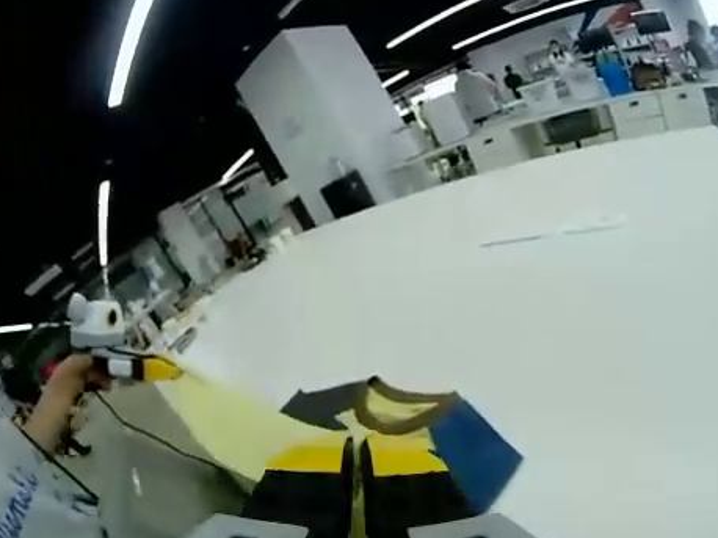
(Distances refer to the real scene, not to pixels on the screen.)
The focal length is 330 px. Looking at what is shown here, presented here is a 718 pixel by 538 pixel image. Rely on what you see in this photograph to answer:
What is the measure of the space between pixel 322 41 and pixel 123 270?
5284mm

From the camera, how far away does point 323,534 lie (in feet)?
0.170

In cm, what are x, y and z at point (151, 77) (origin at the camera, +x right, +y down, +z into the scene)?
(-198.3, -189.0, 234.9)

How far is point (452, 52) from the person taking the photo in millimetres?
5618

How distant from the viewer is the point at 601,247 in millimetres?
406

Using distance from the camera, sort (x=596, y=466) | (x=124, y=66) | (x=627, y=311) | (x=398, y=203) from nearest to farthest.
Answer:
(x=596, y=466) < (x=627, y=311) < (x=398, y=203) < (x=124, y=66)

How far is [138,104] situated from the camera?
2.605 meters

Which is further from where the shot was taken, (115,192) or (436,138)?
(115,192)

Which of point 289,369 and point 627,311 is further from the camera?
point 289,369

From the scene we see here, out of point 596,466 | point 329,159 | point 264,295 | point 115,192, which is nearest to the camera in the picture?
point 596,466

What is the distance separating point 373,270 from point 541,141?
2.608 meters

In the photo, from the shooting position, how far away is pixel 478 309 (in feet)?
1.478

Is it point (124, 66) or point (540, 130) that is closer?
point (124, 66)

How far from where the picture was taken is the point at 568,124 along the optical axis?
2.470 meters

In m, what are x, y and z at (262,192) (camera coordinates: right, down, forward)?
(-1.753, -1.420, 5.799)

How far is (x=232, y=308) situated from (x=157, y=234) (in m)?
5.931

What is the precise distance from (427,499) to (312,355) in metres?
0.535

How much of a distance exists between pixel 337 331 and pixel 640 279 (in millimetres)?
508

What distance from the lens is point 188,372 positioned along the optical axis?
35.6 cm

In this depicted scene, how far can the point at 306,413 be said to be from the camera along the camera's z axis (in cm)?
42.6

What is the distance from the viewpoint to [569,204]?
58.1 centimetres

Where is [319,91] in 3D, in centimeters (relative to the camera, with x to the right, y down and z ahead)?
(-37.6, -169.0, 282.8)

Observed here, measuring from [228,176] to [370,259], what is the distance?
5.960 meters
